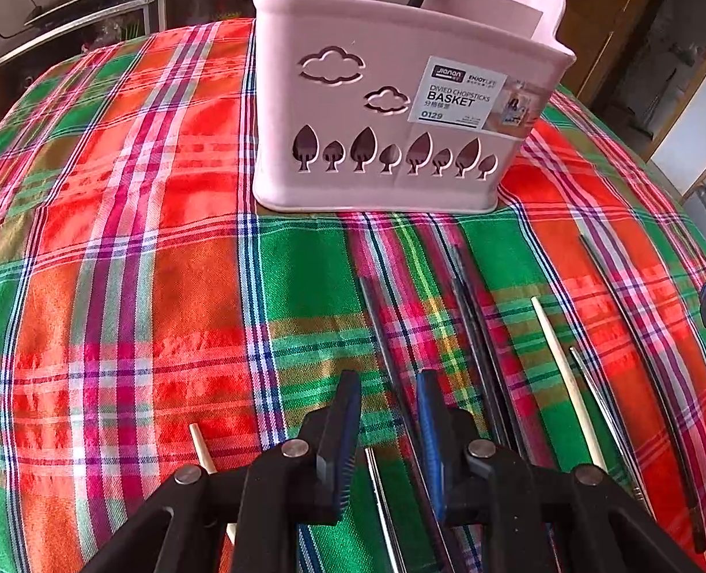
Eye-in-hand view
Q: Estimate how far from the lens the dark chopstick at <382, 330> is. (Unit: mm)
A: 148 mm.
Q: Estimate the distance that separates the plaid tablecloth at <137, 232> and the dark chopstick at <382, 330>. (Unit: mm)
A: 132 mm.
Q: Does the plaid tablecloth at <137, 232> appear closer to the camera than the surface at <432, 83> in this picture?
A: Nope.
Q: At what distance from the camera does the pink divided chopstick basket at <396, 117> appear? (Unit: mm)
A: 145 mm.
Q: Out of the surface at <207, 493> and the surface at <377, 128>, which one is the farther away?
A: The surface at <377, 128>.
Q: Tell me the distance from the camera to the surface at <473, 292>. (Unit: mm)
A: 164 mm.
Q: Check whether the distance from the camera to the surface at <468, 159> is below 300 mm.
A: Yep.
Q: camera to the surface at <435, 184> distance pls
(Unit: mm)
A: 184 mm.
